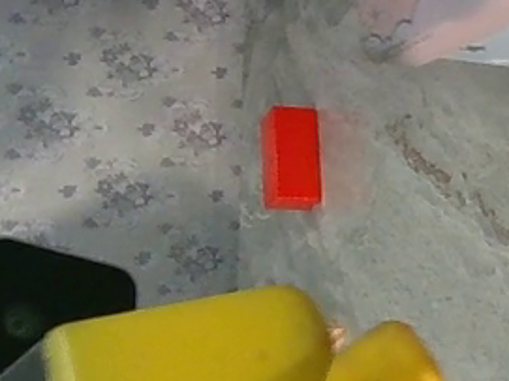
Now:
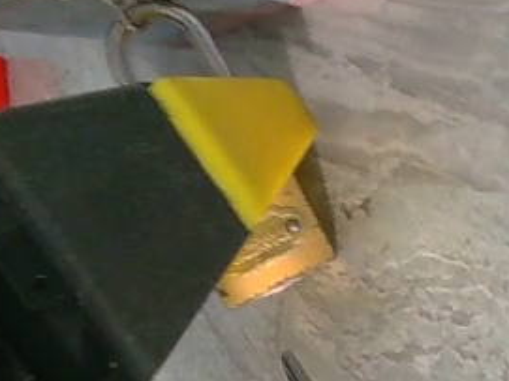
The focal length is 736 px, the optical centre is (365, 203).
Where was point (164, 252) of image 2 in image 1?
moved
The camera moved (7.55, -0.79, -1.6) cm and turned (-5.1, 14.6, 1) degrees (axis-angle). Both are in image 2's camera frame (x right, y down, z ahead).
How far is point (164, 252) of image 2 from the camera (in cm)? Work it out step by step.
Match in image 1: it moved, so can't triangulate
Depth by eye: about 13.8 cm
